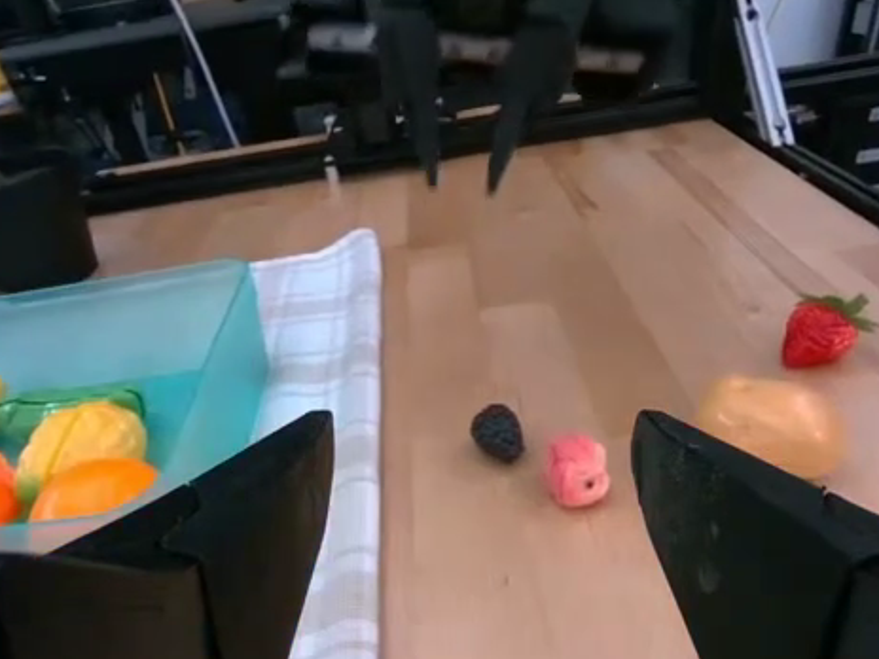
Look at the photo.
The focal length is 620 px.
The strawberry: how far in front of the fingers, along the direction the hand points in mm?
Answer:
187mm
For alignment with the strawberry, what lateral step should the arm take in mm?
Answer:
Right 184mm
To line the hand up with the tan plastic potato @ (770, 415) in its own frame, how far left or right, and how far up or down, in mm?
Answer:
Right 124mm; down 57mm
